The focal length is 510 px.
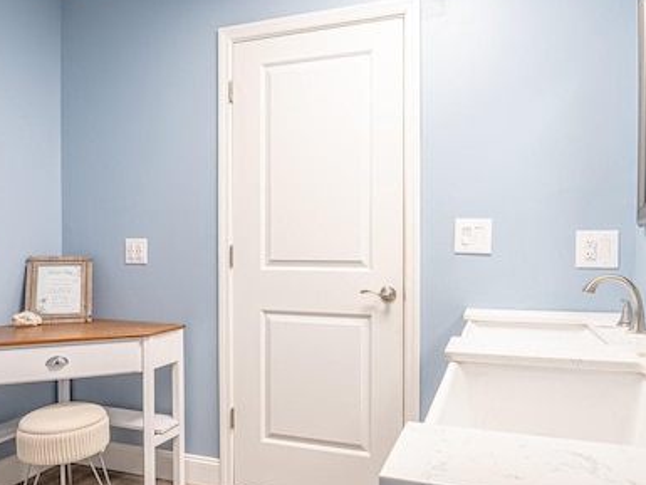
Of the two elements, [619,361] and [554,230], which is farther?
[554,230]

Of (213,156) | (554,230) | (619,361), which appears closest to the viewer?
(619,361)

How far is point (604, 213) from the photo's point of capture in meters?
1.89

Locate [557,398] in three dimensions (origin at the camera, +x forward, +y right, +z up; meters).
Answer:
(1.19, 0.54, -0.36)

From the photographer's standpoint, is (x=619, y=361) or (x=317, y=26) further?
(x=317, y=26)

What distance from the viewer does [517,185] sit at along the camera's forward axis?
1.97 meters

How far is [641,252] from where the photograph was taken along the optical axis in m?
1.77

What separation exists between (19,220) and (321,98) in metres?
1.52

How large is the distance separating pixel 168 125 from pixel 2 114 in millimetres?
743

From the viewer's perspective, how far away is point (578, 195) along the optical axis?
191cm

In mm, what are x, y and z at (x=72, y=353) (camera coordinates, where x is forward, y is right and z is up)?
(1975, -998, -444)

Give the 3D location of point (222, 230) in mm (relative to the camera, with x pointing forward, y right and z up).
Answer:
(2307, -458, 48)

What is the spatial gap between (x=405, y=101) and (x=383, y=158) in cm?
23

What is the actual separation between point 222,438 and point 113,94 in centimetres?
174

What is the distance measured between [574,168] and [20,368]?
2.19 m

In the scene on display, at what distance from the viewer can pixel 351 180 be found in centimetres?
214

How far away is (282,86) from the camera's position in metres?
2.26

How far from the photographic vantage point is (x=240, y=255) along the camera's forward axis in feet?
7.52

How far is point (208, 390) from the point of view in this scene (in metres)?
2.31

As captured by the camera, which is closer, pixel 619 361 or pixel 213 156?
pixel 619 361

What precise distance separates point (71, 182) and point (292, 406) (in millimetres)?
1598

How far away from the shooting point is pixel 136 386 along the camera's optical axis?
2431 mm

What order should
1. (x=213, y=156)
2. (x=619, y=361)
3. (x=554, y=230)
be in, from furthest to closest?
(x=213, y=156) > (x=554, y=230) > (x=619, y=361)
